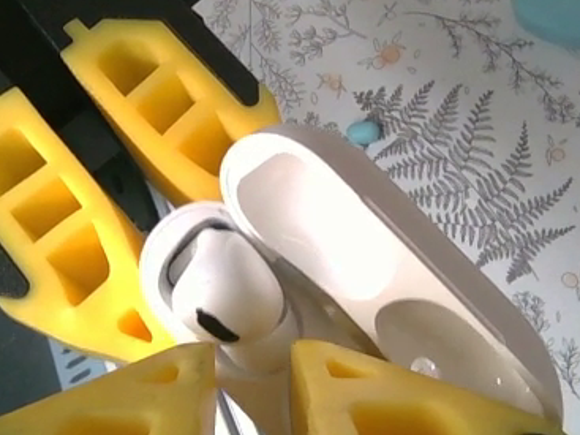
Input: Side of the open lid located at (x=383, y=261) with respect to the end effector: left or right?
Output: right
Input: Side of the teal case located at (x=568, y=7) with respect to the end effector: left or right?
Output: right
Input: Side of the tiny teal earbud located at (x=365, y=133) with respect to the end effector: left or right?
Output: right
Input: Along the tool's pointing axis, how far past the tip is the teal case located at (x=568, y=7)?
Output: 11.7 inches
Input: Operator here: in the gripper camera, should I jog up or down to aim at the open lid located at (x=383, y=261)?
Output: up
Input: Let me know the depth of the open lid located at (x=383, y=261).
Output: 3.3 inches
